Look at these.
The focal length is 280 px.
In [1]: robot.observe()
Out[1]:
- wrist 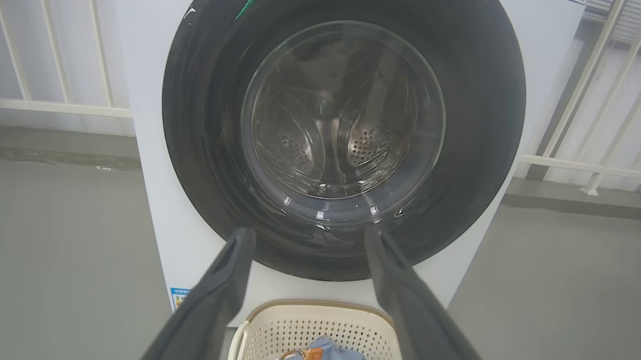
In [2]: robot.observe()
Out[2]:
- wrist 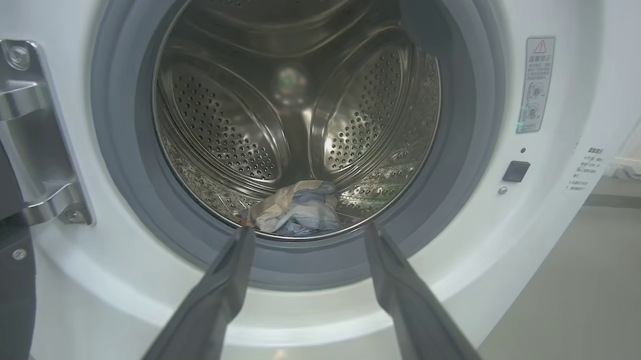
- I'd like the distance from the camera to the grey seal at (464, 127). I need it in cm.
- Around 24.7cm
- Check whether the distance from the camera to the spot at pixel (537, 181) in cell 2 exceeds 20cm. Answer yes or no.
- Yes
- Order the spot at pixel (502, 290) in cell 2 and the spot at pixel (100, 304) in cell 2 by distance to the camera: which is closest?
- The spot at pixel (100, 304) in cell 2
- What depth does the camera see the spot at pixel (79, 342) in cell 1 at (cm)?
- Around 53.4cm
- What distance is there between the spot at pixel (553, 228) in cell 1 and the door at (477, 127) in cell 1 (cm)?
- Around 115.2cm
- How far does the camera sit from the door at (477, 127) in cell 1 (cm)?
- Around 37.5cm
